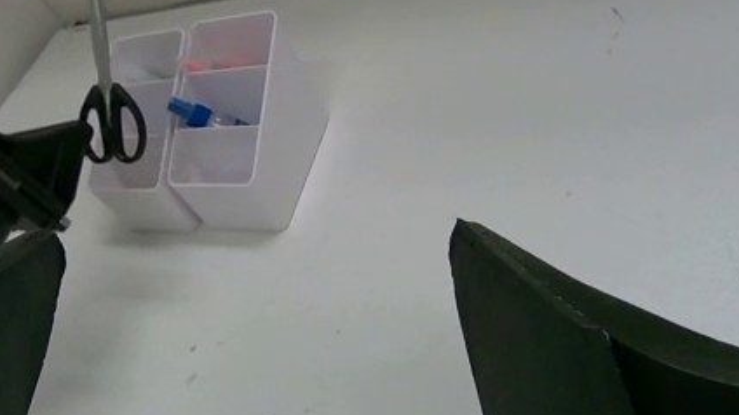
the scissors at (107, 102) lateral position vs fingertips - Left: 12 cm.
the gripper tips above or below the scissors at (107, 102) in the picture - Below.
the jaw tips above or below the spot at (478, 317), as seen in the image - Above.
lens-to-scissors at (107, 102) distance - 52 cm.
